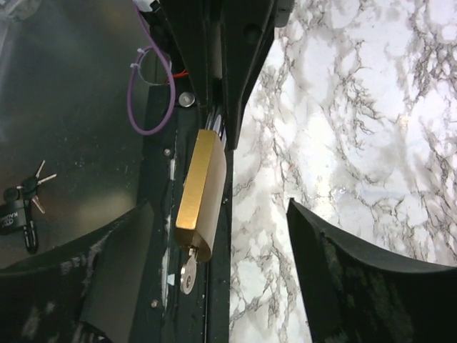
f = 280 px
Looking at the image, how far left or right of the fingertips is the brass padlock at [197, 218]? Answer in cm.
Probably 0.8 cm to the left.

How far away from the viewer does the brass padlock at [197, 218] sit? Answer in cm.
About 11.5 cm.

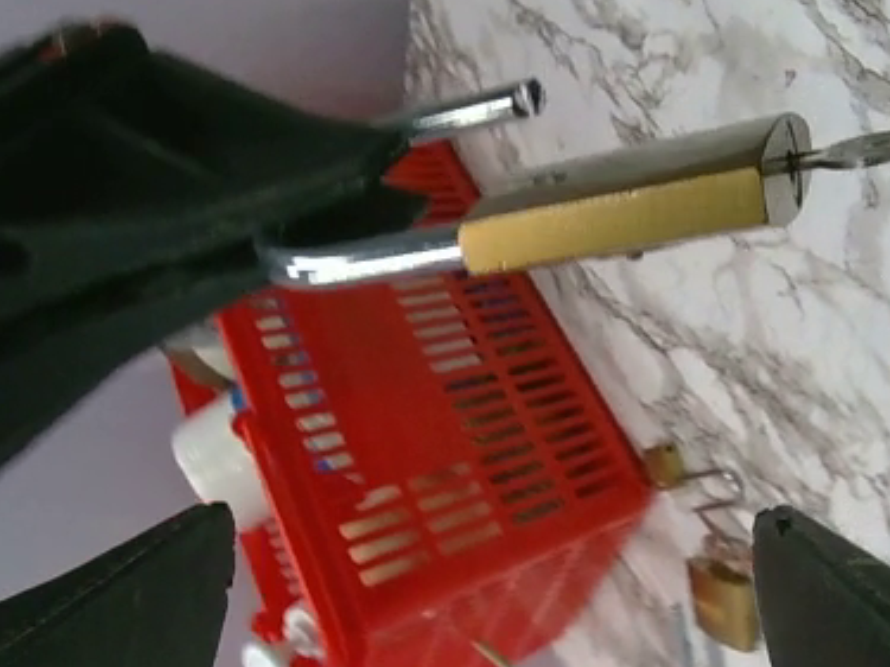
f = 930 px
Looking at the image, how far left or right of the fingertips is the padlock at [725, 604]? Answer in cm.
Probably 12.1 cm to the right.

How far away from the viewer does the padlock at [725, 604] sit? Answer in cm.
About 55.6 cm.

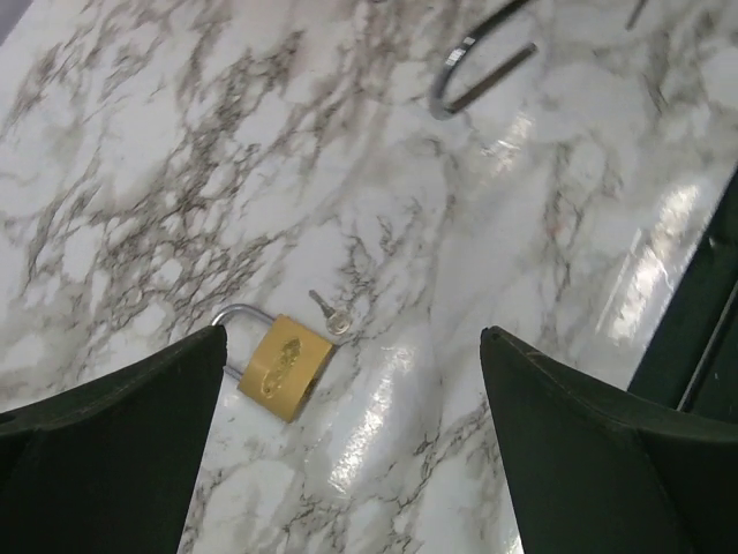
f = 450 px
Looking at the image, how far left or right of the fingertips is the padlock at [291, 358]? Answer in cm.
Probably 5.4 cm to the left.

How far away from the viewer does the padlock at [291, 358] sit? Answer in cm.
About 33.8 cm.

